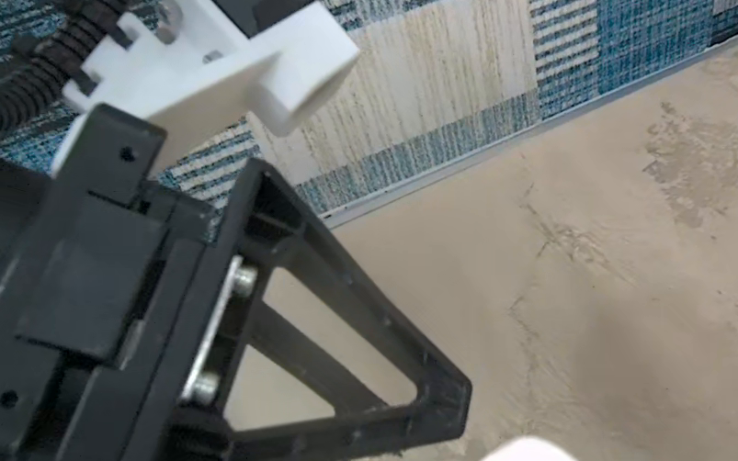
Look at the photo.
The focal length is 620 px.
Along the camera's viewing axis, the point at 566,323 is 0.380 m out.
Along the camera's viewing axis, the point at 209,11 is 0.187 m out.
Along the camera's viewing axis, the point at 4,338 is 0.123 m out.
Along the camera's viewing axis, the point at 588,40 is 0.566 m out.
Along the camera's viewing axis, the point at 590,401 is 0.339 m out.
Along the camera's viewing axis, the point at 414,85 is 0.550 m out.
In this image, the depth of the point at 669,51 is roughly 0.598 m.
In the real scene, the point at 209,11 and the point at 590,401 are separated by 0.273 m, point to point.
